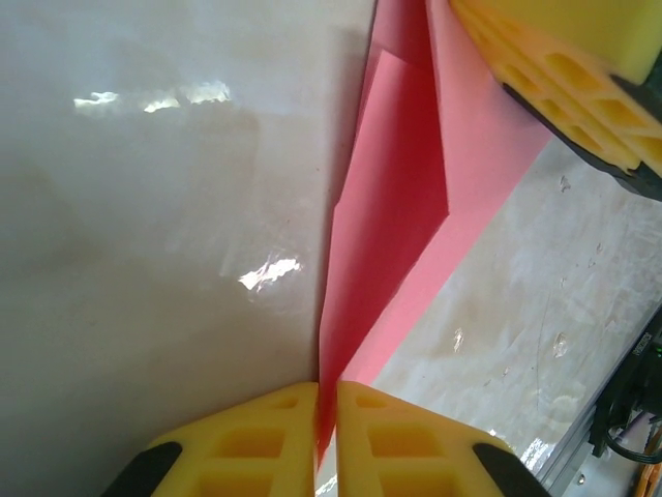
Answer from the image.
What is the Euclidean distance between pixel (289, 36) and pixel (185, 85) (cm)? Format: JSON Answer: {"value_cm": 2.0}
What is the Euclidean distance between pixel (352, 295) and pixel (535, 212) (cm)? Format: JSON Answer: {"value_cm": 9.7}
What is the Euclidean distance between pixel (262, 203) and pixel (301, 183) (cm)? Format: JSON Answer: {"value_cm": 0.9}
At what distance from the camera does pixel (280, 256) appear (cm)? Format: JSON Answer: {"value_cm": 7.8}
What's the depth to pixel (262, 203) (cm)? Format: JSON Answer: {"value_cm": 7.2}
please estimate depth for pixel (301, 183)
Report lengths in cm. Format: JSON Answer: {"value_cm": 7.7}
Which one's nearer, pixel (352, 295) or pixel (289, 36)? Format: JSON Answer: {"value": "pixel (289, 36)"}
